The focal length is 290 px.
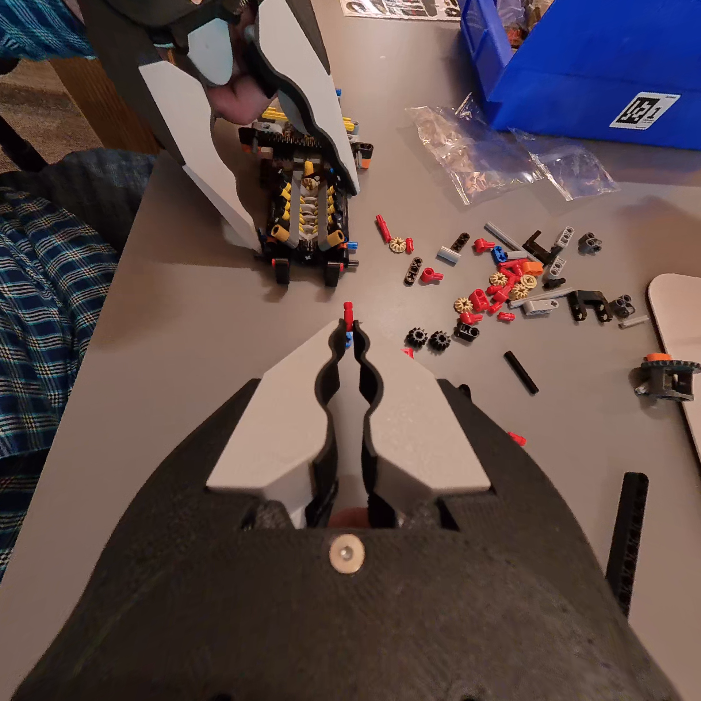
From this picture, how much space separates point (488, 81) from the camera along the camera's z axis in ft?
0.853

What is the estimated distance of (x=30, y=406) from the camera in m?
0.155

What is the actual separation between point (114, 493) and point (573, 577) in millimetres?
189

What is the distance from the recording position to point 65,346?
211mm

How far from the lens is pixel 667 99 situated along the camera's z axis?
26.2 centimetres

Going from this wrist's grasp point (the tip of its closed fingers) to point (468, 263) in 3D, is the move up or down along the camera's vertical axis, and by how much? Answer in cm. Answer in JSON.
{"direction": "up", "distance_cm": 5.2}

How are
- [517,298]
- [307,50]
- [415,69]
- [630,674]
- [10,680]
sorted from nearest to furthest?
[630,674]
[10,680]
[307,50]
[517,298]
[415,69]

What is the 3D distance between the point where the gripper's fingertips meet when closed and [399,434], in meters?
0.086

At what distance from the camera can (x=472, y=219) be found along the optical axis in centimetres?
24.4

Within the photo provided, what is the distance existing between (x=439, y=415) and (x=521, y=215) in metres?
0.248

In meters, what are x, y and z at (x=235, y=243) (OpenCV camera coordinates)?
(-0.082, -0.077, 0.211)

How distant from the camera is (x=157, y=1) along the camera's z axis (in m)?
0.131

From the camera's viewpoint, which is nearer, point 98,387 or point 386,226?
point 98,387

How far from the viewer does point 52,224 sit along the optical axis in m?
0.255

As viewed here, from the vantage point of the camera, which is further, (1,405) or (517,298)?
(517,298)

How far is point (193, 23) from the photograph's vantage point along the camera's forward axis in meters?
0.144

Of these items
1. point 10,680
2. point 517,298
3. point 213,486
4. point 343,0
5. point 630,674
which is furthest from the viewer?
point 343,0

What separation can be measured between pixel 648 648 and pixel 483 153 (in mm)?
350

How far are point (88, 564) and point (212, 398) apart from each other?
3.55 inches

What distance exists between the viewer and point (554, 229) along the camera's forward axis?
250mm

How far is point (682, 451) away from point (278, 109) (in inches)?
15.69

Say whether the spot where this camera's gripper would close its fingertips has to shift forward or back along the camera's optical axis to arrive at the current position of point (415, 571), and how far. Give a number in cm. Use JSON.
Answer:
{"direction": "back", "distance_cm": 10.5}

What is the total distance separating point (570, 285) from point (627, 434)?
11.3cm

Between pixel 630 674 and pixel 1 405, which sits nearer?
pixel 630 674

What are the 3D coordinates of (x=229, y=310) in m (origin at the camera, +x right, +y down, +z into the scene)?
(-0.079, -0.026, 0.192)

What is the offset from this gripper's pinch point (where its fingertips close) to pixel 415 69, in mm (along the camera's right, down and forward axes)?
(69, -284, 161)

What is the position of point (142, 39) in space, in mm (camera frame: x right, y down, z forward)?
(-96, -144, 136)
